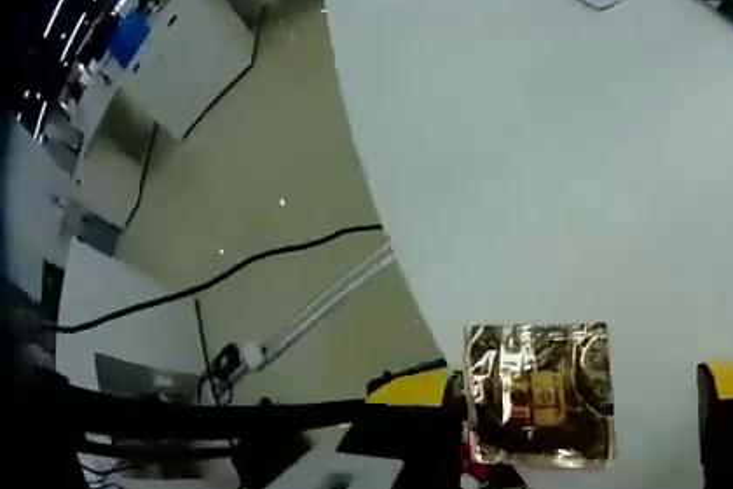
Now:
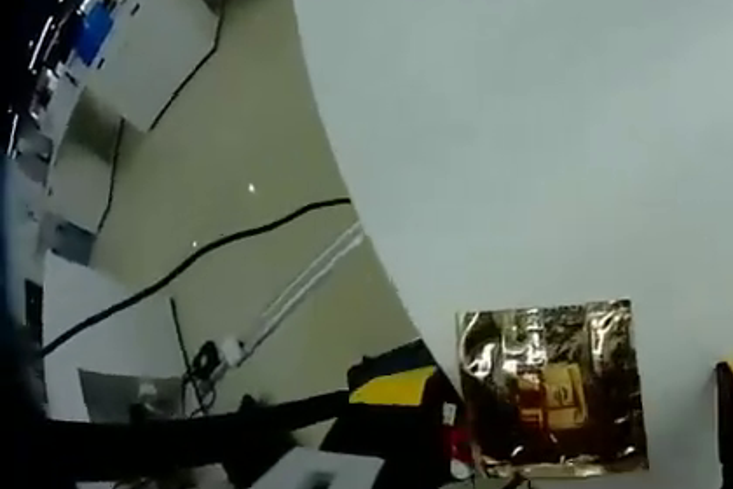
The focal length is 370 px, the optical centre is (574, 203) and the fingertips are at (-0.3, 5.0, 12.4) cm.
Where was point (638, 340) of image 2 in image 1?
[613, 355]
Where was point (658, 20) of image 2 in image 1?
[652, 75]
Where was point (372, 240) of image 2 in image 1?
[397, 262]
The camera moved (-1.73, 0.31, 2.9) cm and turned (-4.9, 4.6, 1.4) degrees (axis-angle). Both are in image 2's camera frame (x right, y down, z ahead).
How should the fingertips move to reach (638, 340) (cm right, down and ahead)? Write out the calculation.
Same point in image 1: (613, 355)
Lens distortion: small
With the camera's turn undone = (613, 355) rotated by (4.9, -4.6, -1.4) degrees = (586, 318)
Disparity in x = 586 - 638 = -52 px
Pixels from centre = 586 - 574 = 12 px
Depth = (focal length × move right - pixels from centre × move ahead) / disparity = (370 × (-1.73) - 12 × 2.9) / (-52) = (-640.1 - 34.8) / (-52) = -674.9 / (-52) = 13.0 cm
Right of the camera ≈ 2.4 cm
Down from the camera ≈ 5.1 cm
From the fingertips = (right, down, depth) - fingertips = (2.4, 5.1, 13.0) - (-0.3, 5.0, 12.4) = (2.7, 0.1, 0.6) cm
Between the fingers? maybe
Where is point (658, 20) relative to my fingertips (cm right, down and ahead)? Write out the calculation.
Same point in image 1: (652, 75)
Lens distortion: too large to triangulate
Depth by eye ≈ 17.1 cm
Right of the camera ≈ 4.4 cm
Down from the camera ≈ -9.5 cm
From the fingertips = (right, down, depth) - fingertips = (4.4, -9.5, 17.1) - (-0.3, 5.0, 12.4) = (4.7, -14.5, 4.7) cm
Between the fingers? no
